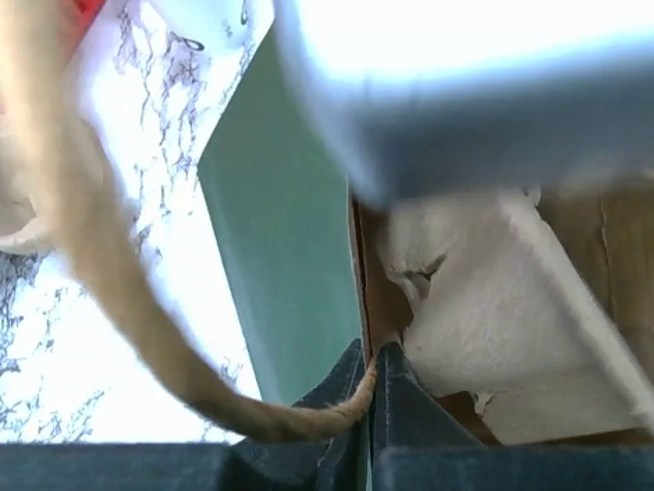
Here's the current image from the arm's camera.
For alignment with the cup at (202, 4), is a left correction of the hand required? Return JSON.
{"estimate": true}

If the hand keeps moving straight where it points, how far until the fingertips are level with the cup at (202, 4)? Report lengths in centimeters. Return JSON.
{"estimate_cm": 34.7}

